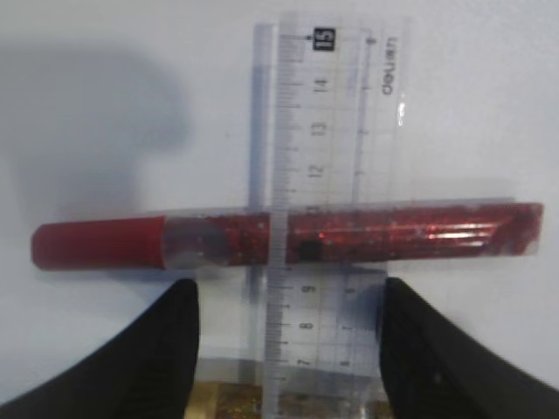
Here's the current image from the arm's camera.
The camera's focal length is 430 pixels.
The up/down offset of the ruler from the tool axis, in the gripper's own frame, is 5.4cm up.
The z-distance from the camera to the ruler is 11.2cm.
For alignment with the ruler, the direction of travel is right.
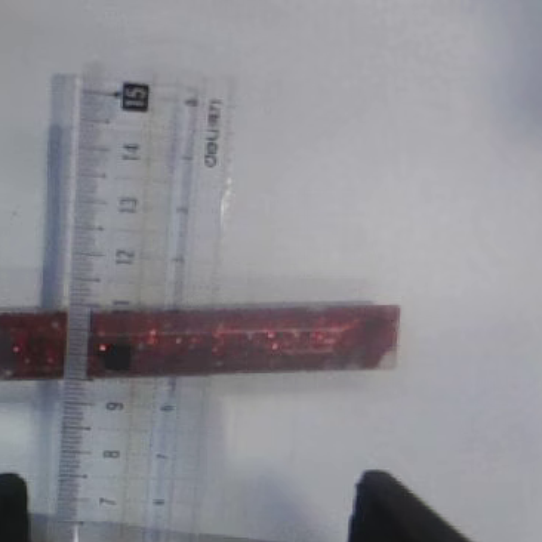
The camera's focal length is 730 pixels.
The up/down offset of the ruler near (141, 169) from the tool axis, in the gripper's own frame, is 5.0cm up.
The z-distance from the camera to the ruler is 14.9cm.
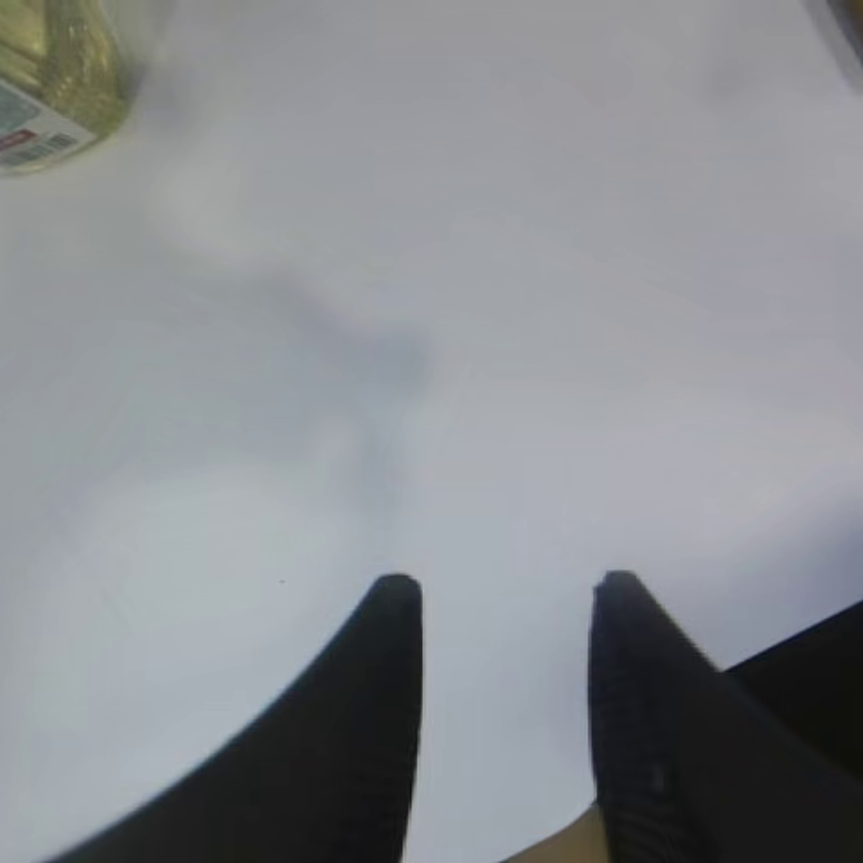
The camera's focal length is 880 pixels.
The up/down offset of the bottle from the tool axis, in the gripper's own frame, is 6.5cm up.
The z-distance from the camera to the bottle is 25.0cm.
